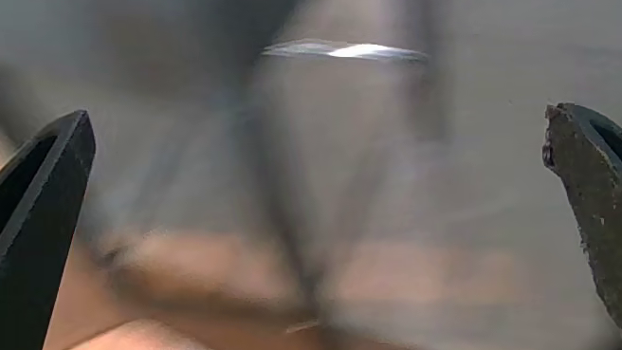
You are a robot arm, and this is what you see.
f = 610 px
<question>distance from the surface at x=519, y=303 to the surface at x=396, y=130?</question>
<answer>34 cm</answer>
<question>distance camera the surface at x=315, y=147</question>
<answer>104 cm</answer>
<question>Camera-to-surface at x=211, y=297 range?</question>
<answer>92 cm</answer>
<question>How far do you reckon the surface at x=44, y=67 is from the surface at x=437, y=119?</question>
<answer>73 cm</answer>
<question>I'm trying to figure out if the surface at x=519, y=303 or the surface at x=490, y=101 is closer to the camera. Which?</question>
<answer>the surface at x=519, y=303</answer>
